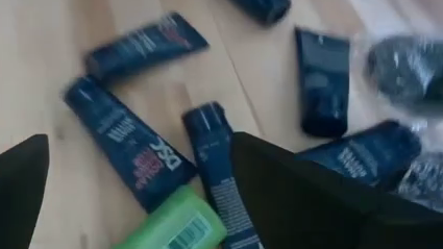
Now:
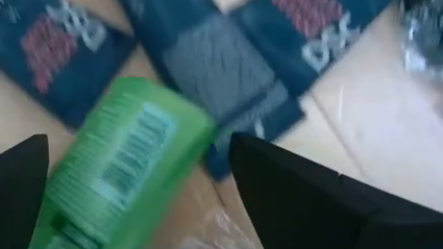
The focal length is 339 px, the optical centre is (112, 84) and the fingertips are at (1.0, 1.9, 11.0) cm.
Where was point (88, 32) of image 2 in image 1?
[170, 160]
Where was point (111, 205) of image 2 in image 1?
out of view
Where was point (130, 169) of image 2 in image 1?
[183, 245]
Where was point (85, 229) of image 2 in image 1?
out of view
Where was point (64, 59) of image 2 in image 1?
[154, 173]
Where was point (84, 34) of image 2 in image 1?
[168, 161]
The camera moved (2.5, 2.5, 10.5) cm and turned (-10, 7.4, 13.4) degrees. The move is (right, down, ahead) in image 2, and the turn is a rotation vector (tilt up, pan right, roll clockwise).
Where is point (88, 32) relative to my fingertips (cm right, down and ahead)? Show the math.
Match in image 1: (170, 160)
Lens distortion: small
With the camera's turn undone = (170, 160) rotated by (10, -7.4, -13.4) degrees = (134, 90)
Parallax in y = 90 − 32 = 58 px
Pixels from centre = 90 − 84 = 6 px
Depth = (focal length × move down − pixels from centre × move ahead) / parallax = (339 × 2.5 − 6 × 10.5) / 58 = (847.5 − 63) / 58 = 784.5 / 58 = 13.5 cm
Right of the camera = (x − centre x) × depth / focal length = (88 − 112) × 13.5 / 339 = -1.0 cm
Down from the camera = (y − centre y) × depth / focal length = (32 − 84) × 13.5 / 339 = -2.1 cm
From the fingertips = (right, down, depth) − fingertips = (-1.0, -2.1, 13.5) − (1.0, 1.9, 11.0) = (-2.0, -4.0, 2.5) cm
Would closing now pinch that exact spot? no
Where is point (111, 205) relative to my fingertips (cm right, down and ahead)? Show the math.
Match in image 1: out of view, so can't triangulate
Depth ≈ 9.4 cm
Right of the camera = (x − centre x) × depth / focal length = (111 − 112) × 9.4 / 339 = 0.0 cm
Down from the camera = (y − centre y) × depth / focal length = (205 − 84) × 9.4 / 339 = 3.4 cm
From the fingertips = (right, down, depth) − fingertips = (0.0, 3.4, 9.4) − (1.0, 1.9, 11.0) = (-1.0, 1.5, -1.6) cm
Would closing now pinch that exact spot? yes
